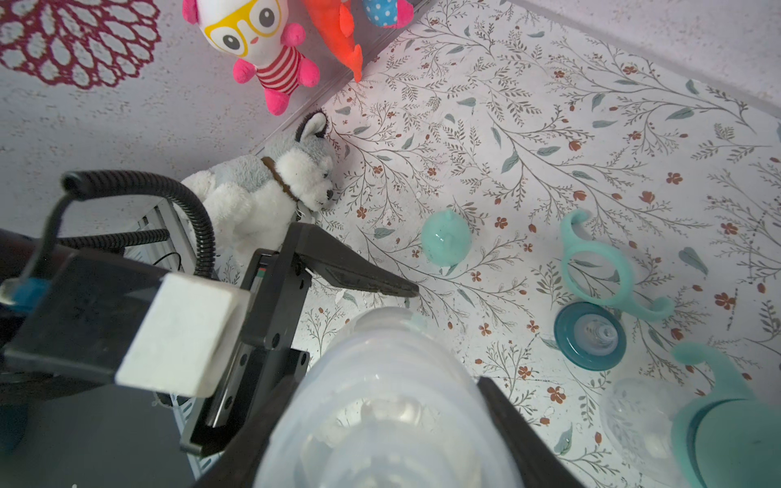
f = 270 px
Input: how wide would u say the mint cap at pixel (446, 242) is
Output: It measures about 6.5cm.
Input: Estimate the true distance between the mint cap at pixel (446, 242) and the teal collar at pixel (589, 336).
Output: Estimated: 17.4cm.
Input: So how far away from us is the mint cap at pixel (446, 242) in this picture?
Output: Roughly 33.8cm from the viewpoint.
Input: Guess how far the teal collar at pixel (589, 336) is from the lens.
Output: Close to 28.4cm.
